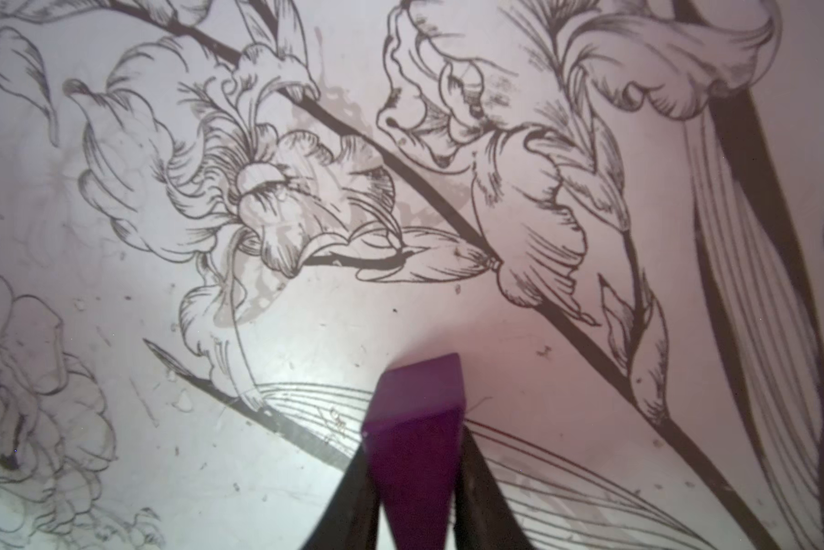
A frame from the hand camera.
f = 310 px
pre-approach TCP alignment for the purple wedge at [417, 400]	left by 0 centimetres / up by 3 centimetres
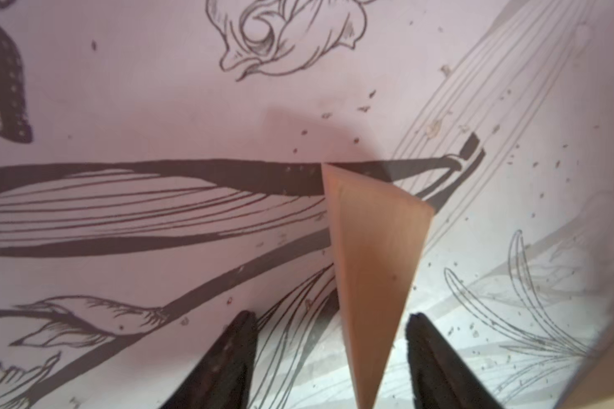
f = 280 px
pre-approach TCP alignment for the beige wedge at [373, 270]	right by 1 centimetre / up by 4 centimetres
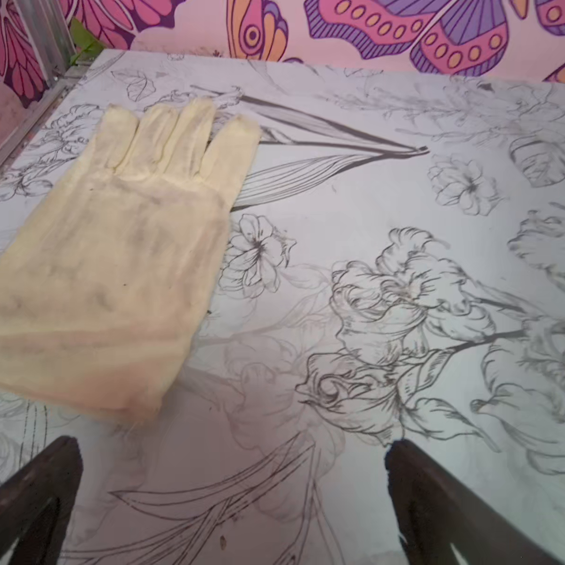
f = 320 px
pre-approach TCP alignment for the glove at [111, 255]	left by 8 centimetres / up by 1 centimetre
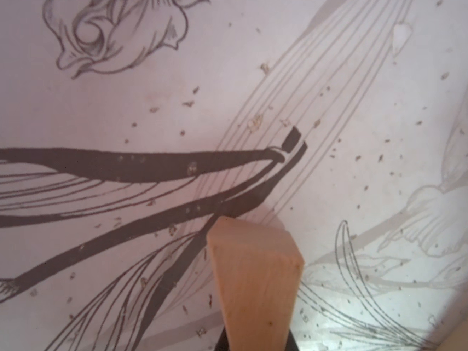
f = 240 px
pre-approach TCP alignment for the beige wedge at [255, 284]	left by 0 centimetres / up by 4 centimetres
